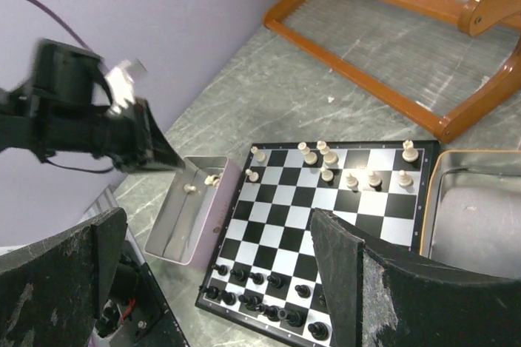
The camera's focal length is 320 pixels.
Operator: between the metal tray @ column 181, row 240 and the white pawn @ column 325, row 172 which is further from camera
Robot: The metal tray is further away.
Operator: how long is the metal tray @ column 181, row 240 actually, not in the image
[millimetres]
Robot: Probably 199 mm.
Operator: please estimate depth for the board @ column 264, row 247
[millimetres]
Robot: Somewhere near 455 mm.
